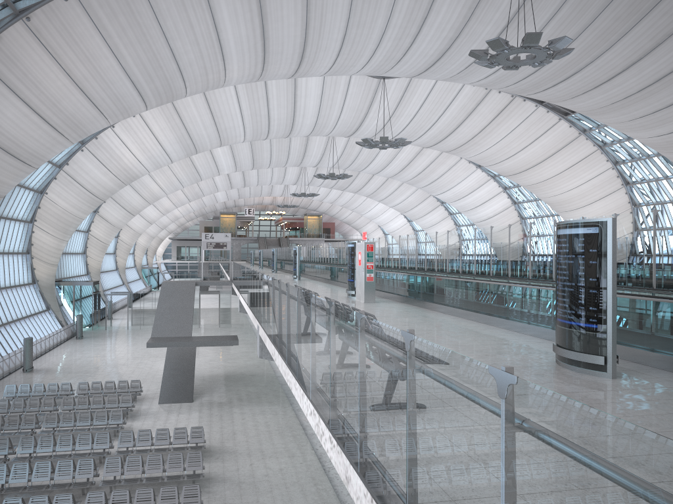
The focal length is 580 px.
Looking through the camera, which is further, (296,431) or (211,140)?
(211,140)

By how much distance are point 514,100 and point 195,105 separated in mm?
23911

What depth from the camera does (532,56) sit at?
2329cm

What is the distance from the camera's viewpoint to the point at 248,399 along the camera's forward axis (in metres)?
25.8

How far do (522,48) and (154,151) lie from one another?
98.8ft

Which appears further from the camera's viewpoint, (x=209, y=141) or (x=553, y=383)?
(x=209, y=141)

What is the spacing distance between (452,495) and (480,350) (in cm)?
674

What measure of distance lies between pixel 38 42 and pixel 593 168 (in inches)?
1672

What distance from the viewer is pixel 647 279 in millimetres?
9832

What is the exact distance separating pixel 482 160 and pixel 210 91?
25.6 m

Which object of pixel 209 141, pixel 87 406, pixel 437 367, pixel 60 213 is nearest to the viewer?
pixel 437 367

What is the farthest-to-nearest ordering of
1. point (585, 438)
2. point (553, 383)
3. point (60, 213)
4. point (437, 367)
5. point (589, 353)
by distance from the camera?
point (60, 213)
point (589, 353)
point (553, 383)
point (437, 367)
point (585, 438)

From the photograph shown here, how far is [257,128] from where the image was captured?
151 feet

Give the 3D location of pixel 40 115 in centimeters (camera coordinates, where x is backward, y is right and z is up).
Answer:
(-2526, -1283, 594)

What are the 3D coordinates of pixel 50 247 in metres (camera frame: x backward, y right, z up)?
(-43.80, -21.46, 0.32)

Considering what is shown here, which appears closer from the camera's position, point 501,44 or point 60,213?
point 501,44

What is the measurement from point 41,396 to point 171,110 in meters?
22.6

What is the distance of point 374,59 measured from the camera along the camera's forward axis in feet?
102

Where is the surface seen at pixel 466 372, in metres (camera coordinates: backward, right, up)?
(-2.19, 0.49, -0.45)

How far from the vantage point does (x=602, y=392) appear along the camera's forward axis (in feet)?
20.1

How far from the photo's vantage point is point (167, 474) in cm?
1692

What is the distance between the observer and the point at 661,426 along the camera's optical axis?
16.1 feet

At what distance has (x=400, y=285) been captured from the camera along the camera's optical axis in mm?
18017
